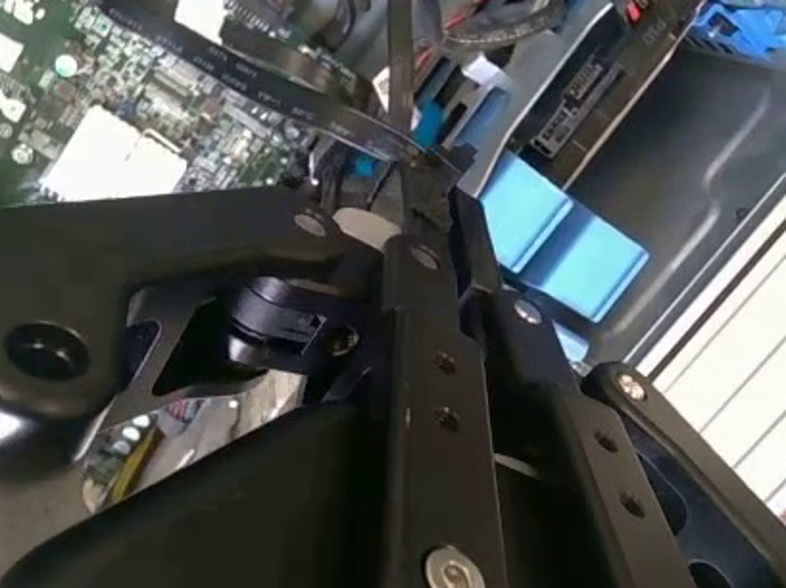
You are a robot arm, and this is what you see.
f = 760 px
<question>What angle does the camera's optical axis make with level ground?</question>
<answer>63°</answer>
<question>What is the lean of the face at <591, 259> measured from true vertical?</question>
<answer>84°</answer>
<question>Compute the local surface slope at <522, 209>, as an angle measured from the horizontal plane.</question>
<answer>6°</answer>
